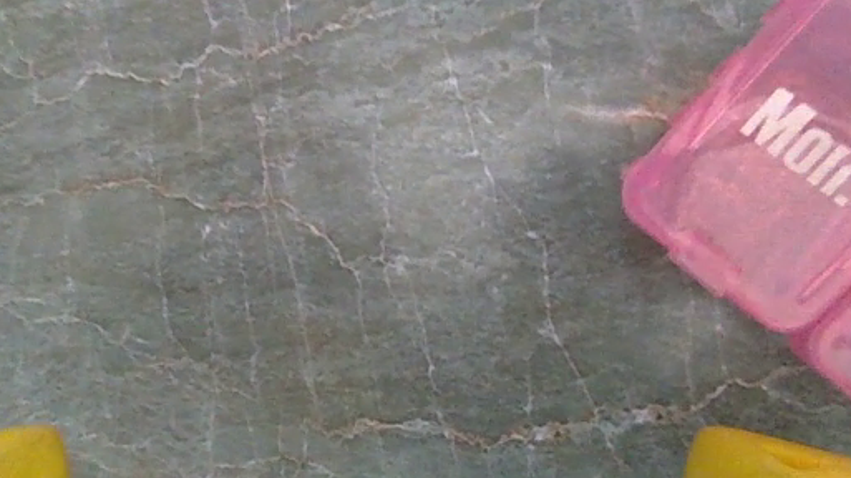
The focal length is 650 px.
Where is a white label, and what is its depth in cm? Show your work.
Position in the image: (783, 128)
Endpoints: (760, 108), (850, 175)
Span in pixels = sqrt((850 - 760)**2 + (175 - 108)**2) = 112 px
Real span ~ 1.4 cm
Depth = focal length * real span / span in pixels = 650 * 1.4 / 112 = 8.1 cm
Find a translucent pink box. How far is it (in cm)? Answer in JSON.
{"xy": [768, 186], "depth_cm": 8.5}
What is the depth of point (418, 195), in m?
0.11
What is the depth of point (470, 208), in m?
0.11
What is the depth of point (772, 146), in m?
0.09
